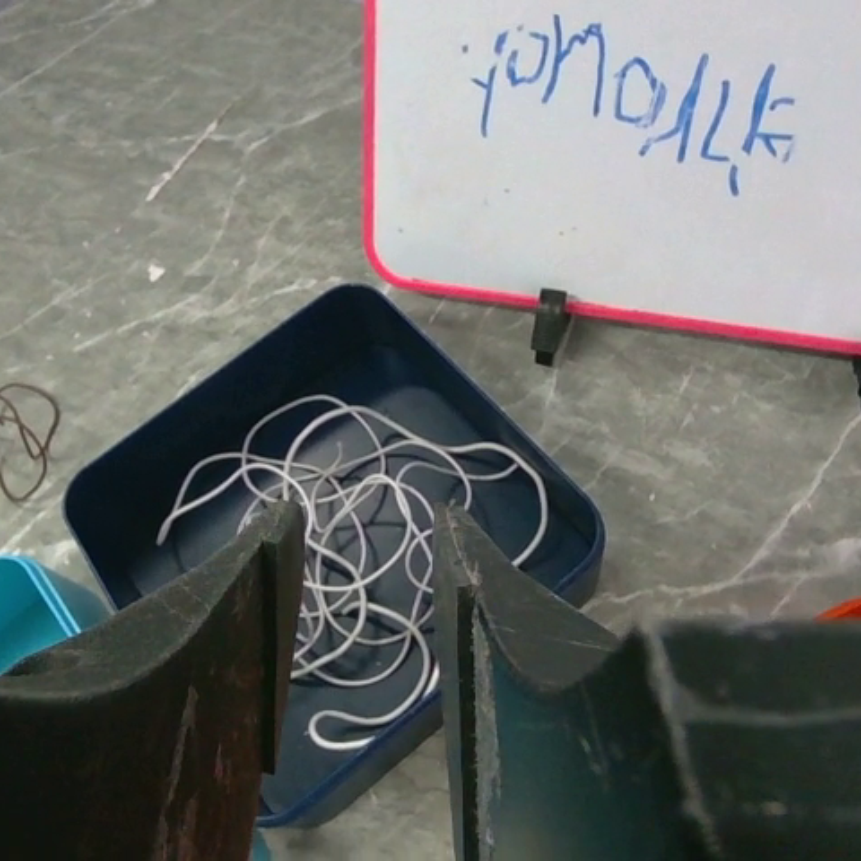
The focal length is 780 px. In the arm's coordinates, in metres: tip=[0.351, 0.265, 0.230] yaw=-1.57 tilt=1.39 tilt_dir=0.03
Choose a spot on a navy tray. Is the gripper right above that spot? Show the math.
Navy tray: at (347, 350)
Where the gripper would land: (470, 716)
Gap right in the image ≈ -0.058 m
Gap up in the image ≈ 0.187 m
Image right, in the arm's axes = (cos(yaw), sin(yaw)) = (cos(-1.57), sin(-1.57)) = (0.001, -1.000)
Image up, in the arm's axes = (-sin(yaw), cos(yaw)) = (1.000, 0.001)
Move = gap right × image right + gap up × image up = -0.058 × (0.001, -1.000) + 0.187 × (1.000, 0.001) = (0.187, 0.058) m
New position = tip + move = (0.351, 0.265) + (0.187, 0.058) = (0.538, 0.323) m
Length of the move = √(0.187² + 0.058²) = 0.196 m
Lined up (within 0.02 m)? 0.196 ≥ 0.02, so no
